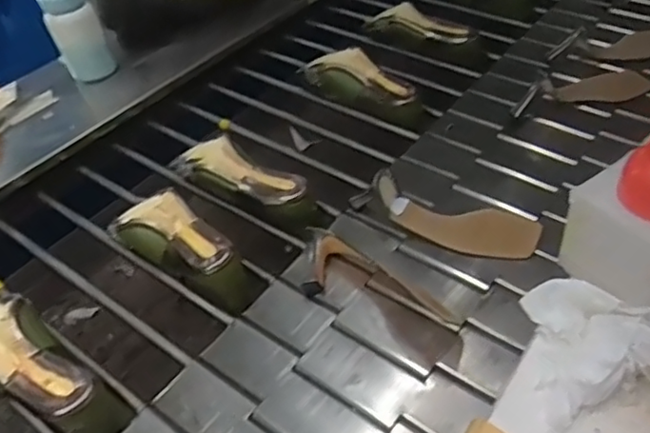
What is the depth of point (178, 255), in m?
0.69
